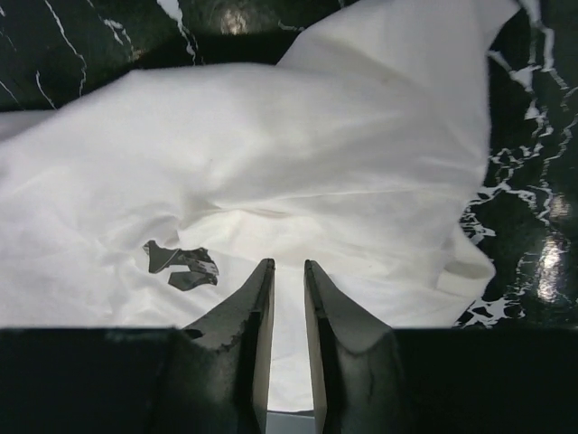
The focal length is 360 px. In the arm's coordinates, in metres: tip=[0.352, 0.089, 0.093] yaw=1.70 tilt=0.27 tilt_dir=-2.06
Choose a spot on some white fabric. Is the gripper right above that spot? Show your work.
White fabric: pixel (338, 157)
Going straight down, the gripper lands at: (309, 198)
Gap right in the picture ≈ 0.011 m
Gap up in the picture ≈ 0.016 m
Picture right, in the arm's axes = (cos(yaw), sin(yaw)) = (cos(1.70), sin(1.70)) = (-0.129, 0.992)
Picture up, in the arm's axes = (-sin(yaw), cos(yaw)) = (-0.992, -0.129)
Move = gap right × picture right + gap up × picture up = 0.011 × (-0.129, 0.992) + 0.016 × (-0.992, -0.129) = (-0.017, 0.009) m
New position = tip + move = (0.352, 0.089) + (-0.017, 0.009) = (0.335, 0.098) m
Length of the move = √((-0.017)² + 0.009²) = 0.019 m
Lined up (within 0.02 m)? 0.019 < 0.02, so yes
